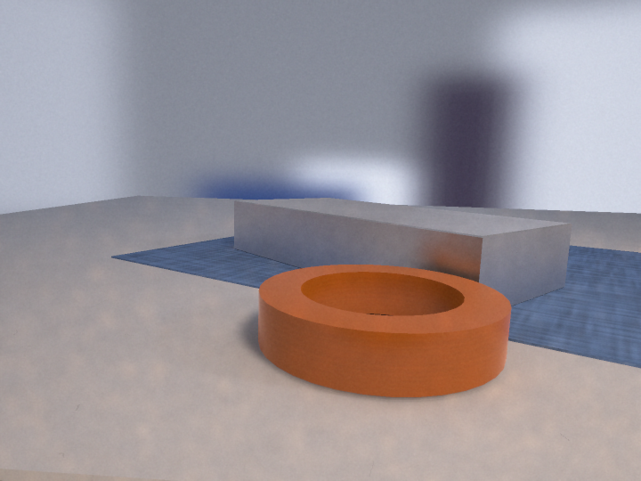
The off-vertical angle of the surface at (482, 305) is 90°.
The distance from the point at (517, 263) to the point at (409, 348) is 5.7 inches.
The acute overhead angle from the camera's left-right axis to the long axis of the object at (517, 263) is 49°.
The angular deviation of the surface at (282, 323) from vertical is 0°.
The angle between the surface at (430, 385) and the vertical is 0°.
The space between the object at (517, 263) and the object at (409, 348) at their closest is 0.3 inches.
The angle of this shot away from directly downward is 81°.
